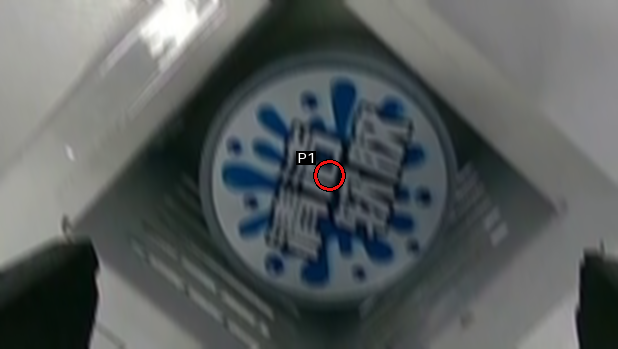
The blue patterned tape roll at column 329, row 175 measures 2.5 in across.
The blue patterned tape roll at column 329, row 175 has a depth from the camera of 8.6 in.
